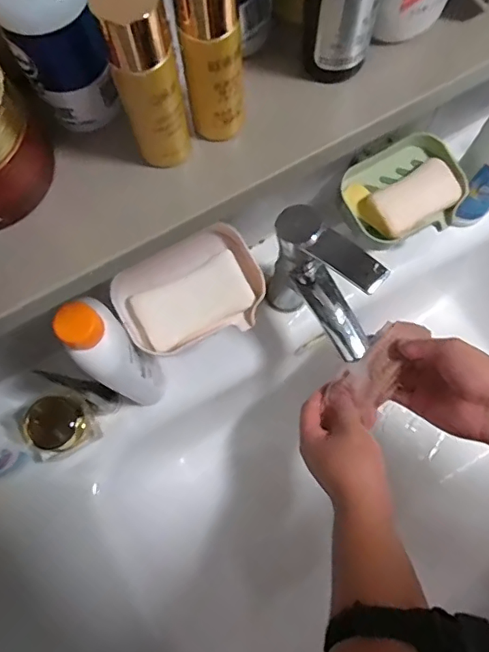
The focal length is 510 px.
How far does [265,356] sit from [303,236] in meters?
0.212

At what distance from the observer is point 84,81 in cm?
21.4

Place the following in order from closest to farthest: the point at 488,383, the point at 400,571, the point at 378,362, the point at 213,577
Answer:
the point at 400,571
the point at 488,383
the point at 378,362
the point at 213,577

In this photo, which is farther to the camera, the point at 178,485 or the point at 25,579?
the point at 178,485

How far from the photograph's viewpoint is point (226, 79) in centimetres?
20.4

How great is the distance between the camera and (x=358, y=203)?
549 mm

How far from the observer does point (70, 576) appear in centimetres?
57.1

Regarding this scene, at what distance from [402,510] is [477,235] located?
375mm

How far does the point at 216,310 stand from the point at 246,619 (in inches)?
15.08

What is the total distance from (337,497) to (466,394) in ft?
0.506

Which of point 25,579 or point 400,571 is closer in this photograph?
point 400,571

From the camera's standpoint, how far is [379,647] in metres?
0.347

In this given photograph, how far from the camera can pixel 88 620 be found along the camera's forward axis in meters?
0.567

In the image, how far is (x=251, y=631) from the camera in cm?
59.5

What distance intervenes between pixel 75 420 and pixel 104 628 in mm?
237

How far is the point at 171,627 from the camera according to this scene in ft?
1.821

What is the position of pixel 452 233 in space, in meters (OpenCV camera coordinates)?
(0.280, -0.125, 0.689)

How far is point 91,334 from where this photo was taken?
35.9cm

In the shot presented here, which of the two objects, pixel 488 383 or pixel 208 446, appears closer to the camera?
pixel 488 383

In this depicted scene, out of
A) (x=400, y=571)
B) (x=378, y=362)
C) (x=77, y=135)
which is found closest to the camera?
(x=77, y=135)

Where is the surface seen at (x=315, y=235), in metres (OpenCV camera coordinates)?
(0.064, -0.081, 0.456)

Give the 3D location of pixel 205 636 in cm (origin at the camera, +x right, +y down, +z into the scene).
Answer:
(-4.4, 34.4, 56.6)
